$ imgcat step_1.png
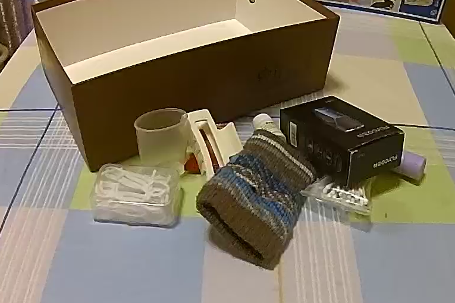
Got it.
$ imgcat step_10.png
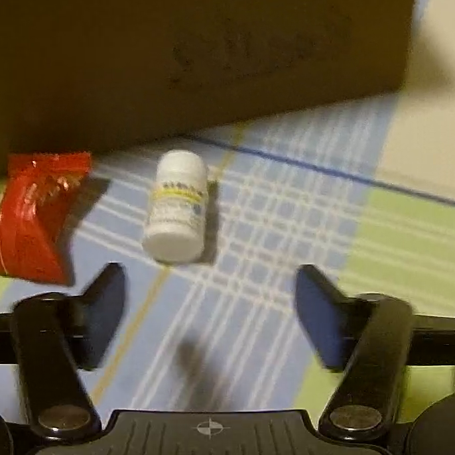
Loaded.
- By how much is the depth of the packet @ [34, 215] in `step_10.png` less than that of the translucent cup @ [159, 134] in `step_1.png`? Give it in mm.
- 197 mm
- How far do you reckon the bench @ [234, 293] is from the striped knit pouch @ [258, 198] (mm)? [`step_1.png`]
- 95 mm
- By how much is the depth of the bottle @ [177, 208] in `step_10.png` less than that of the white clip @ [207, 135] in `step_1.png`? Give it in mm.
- 258 mm
